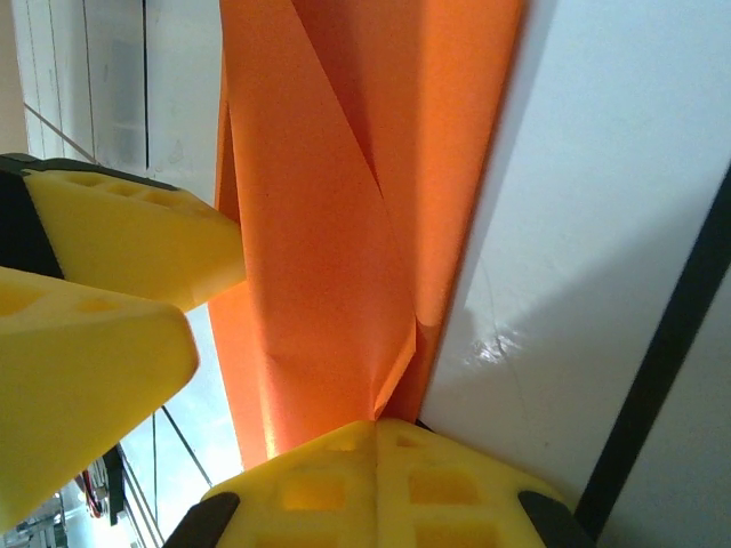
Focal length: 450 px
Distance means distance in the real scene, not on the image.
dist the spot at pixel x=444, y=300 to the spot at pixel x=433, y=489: 3.1 cm.
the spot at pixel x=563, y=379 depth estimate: 6.6 cm.
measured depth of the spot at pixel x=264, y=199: 9.3 cm.
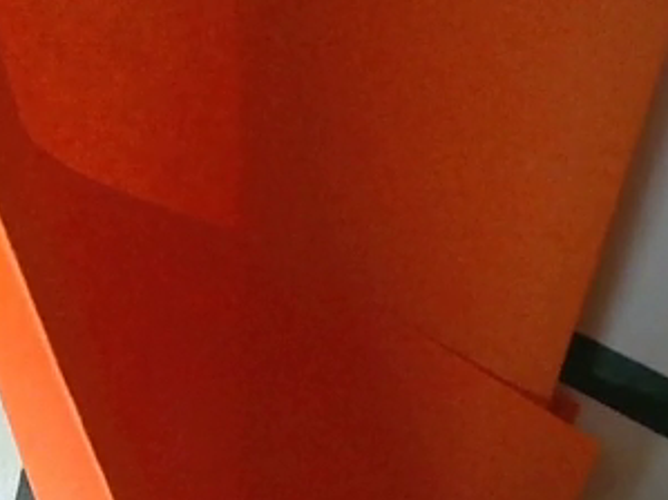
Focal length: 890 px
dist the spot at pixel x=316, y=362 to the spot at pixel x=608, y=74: 3.2 cm.
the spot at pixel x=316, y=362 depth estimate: 7.8 cm.
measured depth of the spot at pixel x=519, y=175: 7.0 cm.
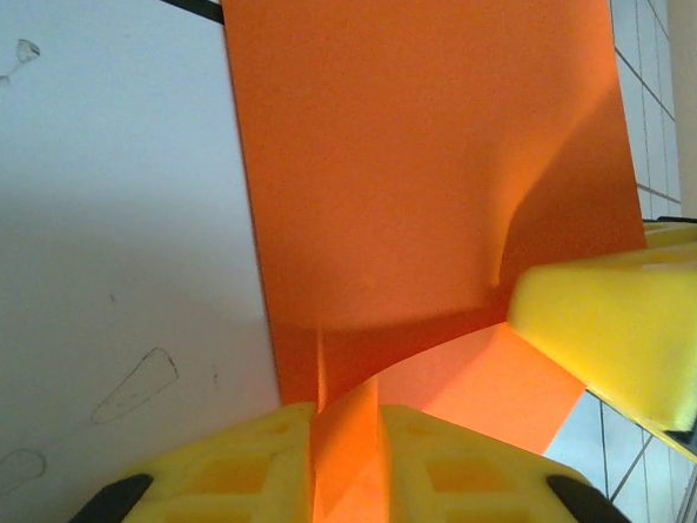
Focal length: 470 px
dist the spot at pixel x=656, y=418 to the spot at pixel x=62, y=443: 10.6 cm.
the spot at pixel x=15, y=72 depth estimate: 6.6 cm.
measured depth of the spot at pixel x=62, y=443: 6.8 cm.
